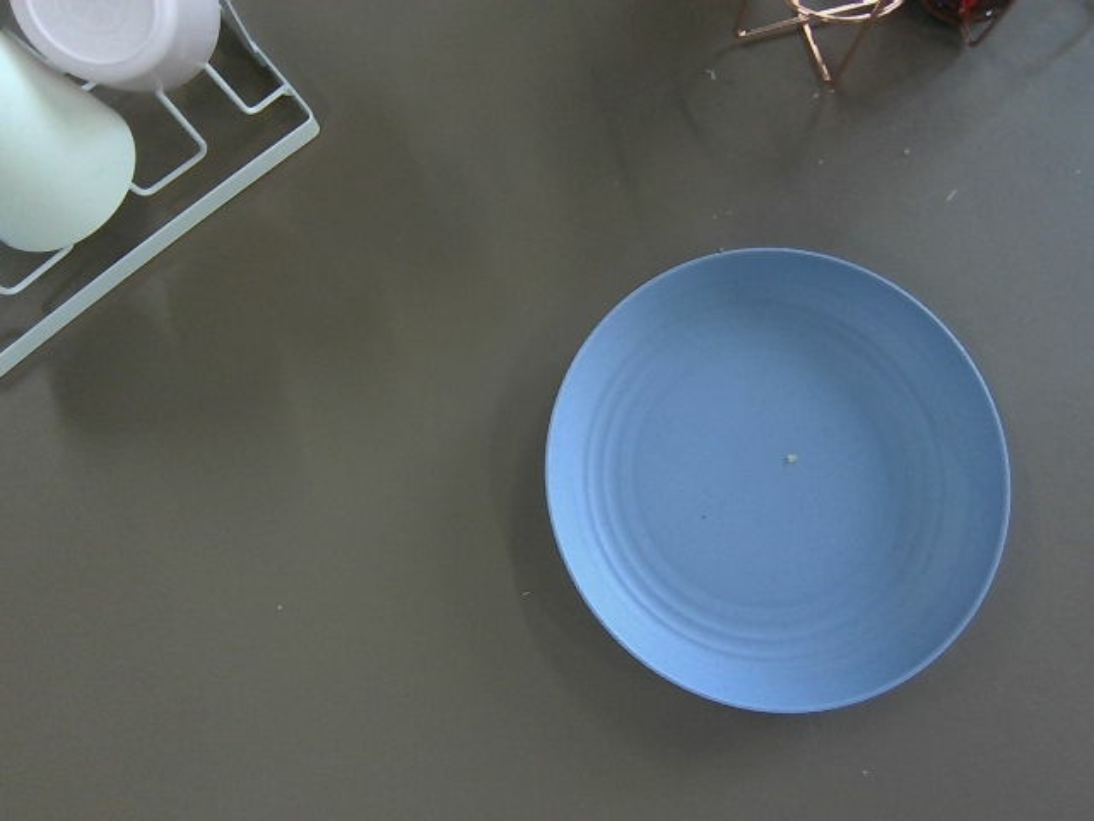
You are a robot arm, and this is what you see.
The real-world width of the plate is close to 22.6 cm.
